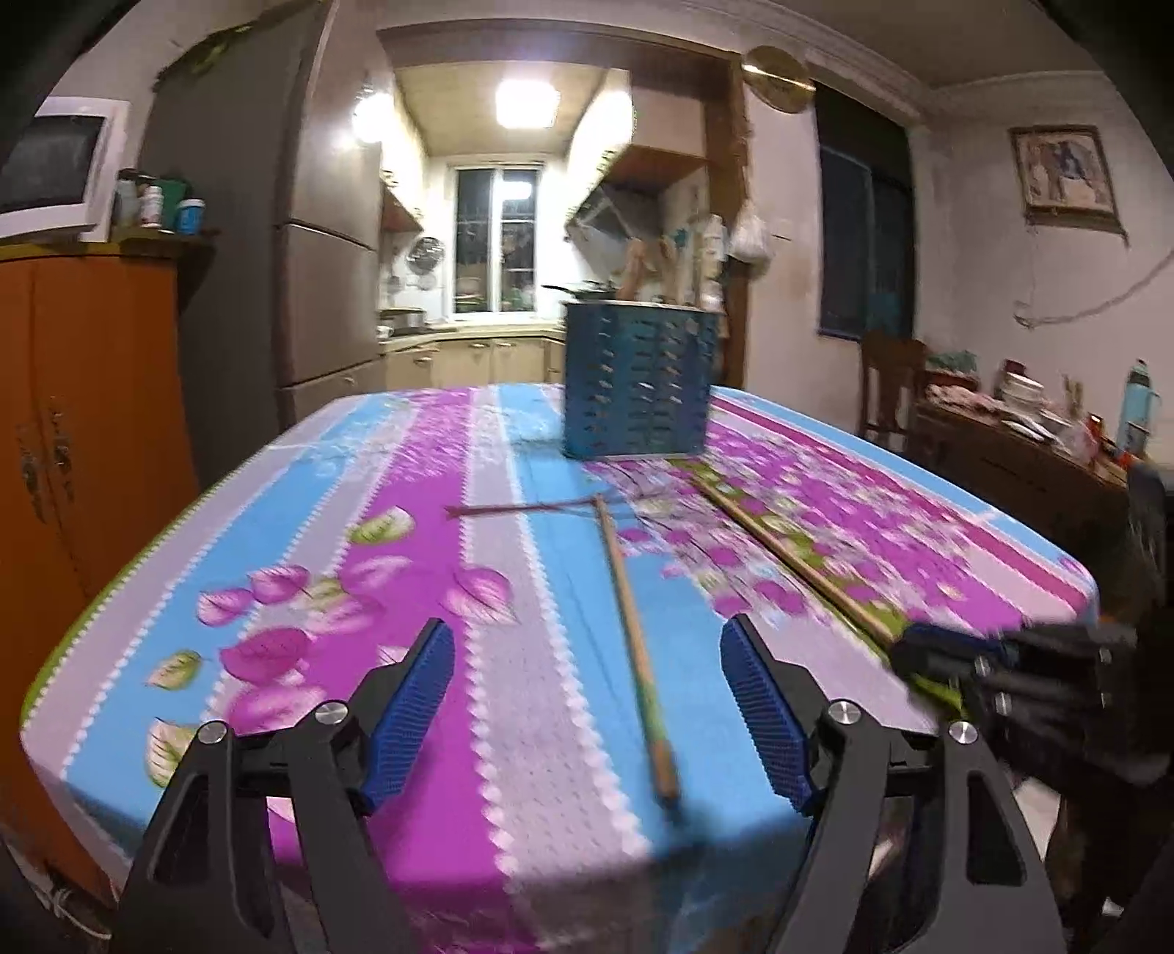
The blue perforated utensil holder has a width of 0.132m.
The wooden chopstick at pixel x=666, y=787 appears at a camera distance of 0.115m.
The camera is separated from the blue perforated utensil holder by 0.375m.
